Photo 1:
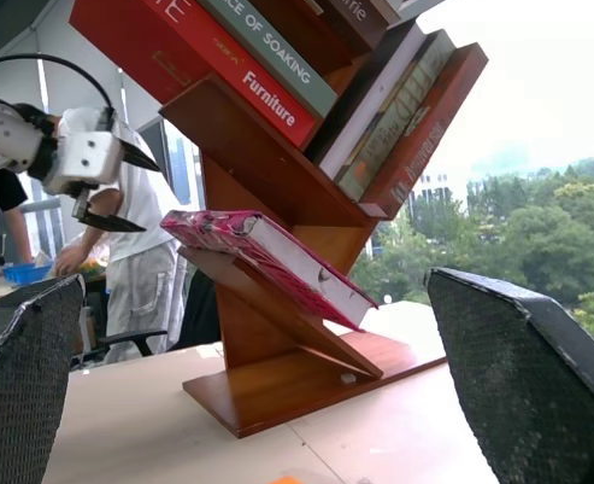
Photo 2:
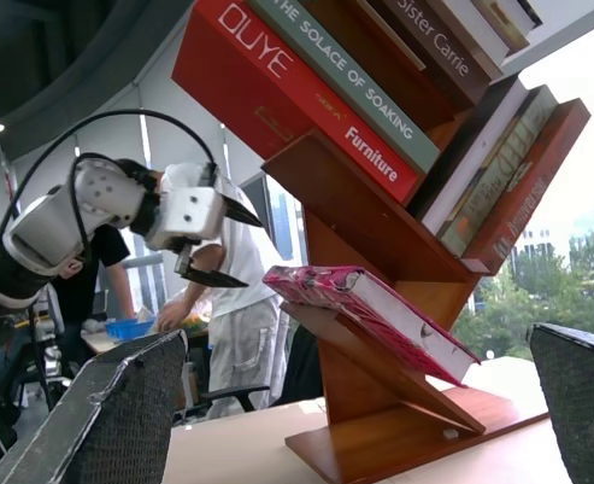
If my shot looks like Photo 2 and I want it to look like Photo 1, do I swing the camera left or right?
Right
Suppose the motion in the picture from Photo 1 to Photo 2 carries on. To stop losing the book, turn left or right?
Right
